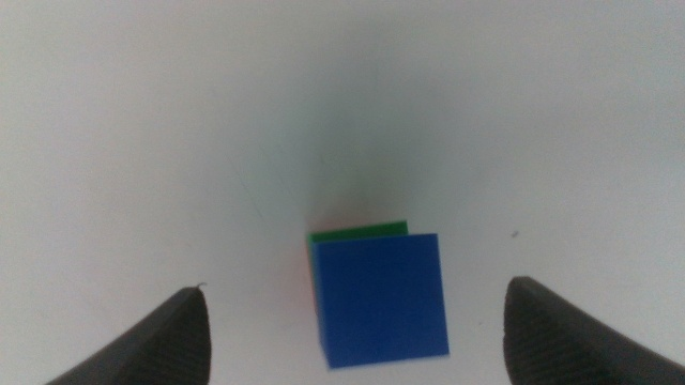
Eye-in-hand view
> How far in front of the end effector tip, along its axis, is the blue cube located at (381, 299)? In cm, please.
7.9 cm
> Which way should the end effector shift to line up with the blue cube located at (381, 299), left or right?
right
